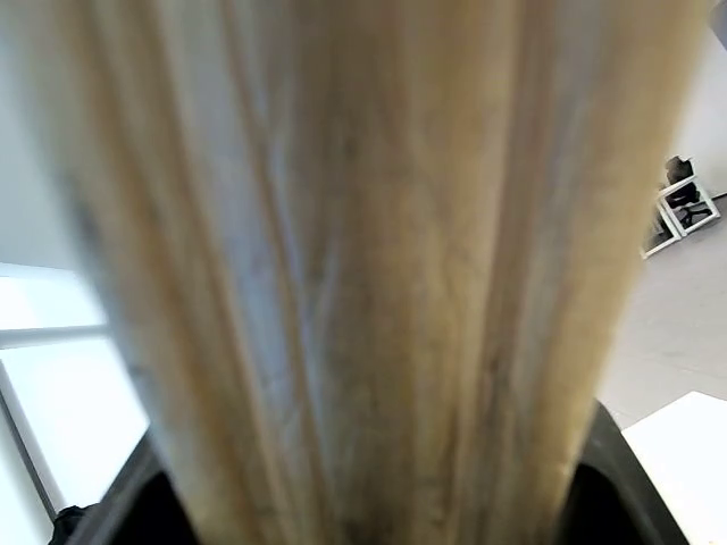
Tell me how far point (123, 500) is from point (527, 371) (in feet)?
0.221

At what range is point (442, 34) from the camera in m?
0.041

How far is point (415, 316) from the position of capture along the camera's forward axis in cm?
5.0

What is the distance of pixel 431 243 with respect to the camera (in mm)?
48

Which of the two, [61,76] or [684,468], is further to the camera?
[684,468]

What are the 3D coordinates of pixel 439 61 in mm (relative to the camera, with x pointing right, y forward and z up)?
(8, 42, 28)

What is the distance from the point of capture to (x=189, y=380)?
0.170ft

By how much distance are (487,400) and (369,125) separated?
0.043m

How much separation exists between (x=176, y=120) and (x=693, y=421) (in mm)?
837

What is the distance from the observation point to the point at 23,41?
4.0 centimetres

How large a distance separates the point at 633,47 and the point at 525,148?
1.7 cm

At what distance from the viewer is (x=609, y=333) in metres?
0.052

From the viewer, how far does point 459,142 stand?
4.5 cm

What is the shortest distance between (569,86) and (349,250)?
3.5cm

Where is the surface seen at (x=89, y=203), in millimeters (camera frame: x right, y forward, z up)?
(-38, 45, 11)

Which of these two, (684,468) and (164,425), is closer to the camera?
(164,425)

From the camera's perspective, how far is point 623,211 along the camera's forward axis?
4.7 centimetres

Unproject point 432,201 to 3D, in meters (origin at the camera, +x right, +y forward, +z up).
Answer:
(0.008, 0.047, 0.012)

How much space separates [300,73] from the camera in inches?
1.64

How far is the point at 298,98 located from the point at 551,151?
0.033m

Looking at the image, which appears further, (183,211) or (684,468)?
(684,468)
